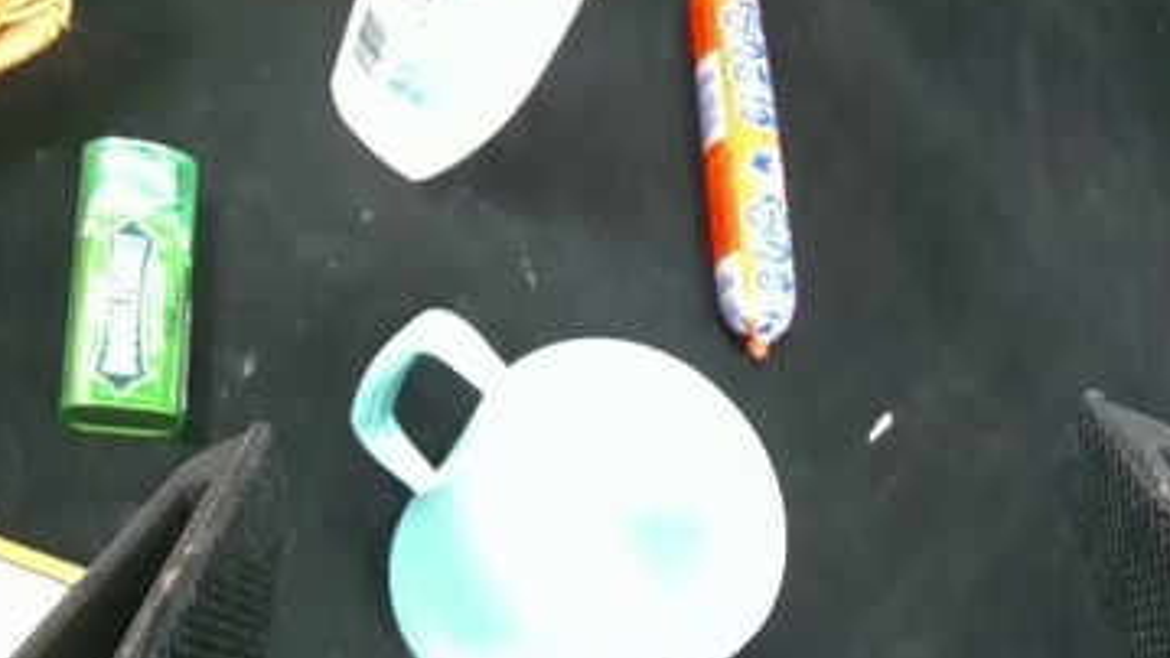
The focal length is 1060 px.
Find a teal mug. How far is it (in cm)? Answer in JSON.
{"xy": [581, 555], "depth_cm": 22.4}
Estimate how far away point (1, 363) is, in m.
0.28
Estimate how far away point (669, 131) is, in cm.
40.3
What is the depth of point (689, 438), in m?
0.24
